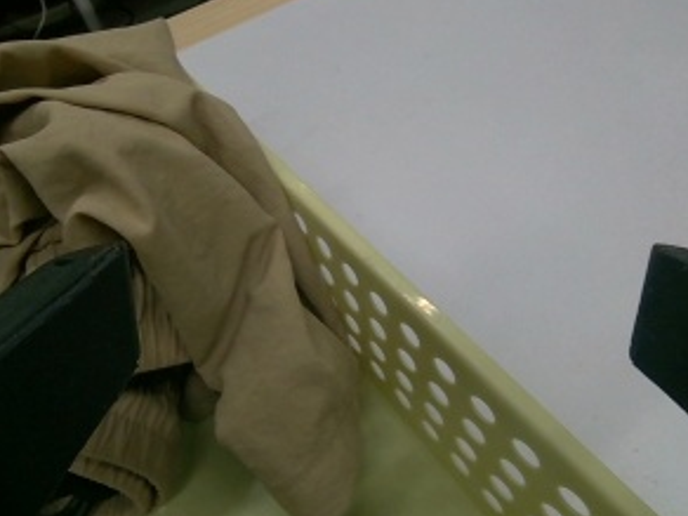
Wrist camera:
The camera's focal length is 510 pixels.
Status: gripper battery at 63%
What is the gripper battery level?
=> 63%
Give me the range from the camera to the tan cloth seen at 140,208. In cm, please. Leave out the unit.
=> 13.3
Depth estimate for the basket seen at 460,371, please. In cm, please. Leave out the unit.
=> 14.0
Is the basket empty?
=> No, there is a piece of fabric in it.
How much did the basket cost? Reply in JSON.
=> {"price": null, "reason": "can't tell from the photo"}
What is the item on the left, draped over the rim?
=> It is a wrinkled tan cloth, possibly a garment.
